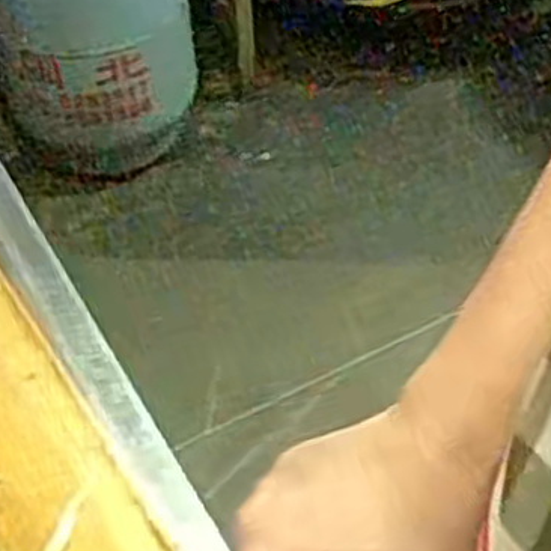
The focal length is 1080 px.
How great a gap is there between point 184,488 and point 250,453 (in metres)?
1.020

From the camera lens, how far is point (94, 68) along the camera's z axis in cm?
183.5

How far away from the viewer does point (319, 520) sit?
1.230 ft

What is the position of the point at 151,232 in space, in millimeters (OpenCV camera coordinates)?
(-217, -76, 1899)

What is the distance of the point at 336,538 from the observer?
37.0 cm

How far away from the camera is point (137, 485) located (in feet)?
1.584

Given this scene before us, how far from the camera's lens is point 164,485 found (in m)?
0.486

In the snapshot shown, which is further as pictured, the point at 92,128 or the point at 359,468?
the point at 92,128

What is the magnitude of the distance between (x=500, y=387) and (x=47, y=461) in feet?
0.735

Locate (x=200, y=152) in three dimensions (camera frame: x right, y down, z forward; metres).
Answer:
(-0.139, -0.229, 2.003)

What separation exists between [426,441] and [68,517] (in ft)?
0.584

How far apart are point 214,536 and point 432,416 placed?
5.43 inches

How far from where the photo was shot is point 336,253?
6.294ft

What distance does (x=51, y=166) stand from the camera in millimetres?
1842

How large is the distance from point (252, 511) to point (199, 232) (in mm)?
1539

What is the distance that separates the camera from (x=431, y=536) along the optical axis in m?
0.366

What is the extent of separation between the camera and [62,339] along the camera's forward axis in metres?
0.576

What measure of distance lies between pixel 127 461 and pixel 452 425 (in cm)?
17.9

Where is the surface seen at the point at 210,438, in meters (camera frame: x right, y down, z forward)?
(-0.089, 0.221, 1.496)
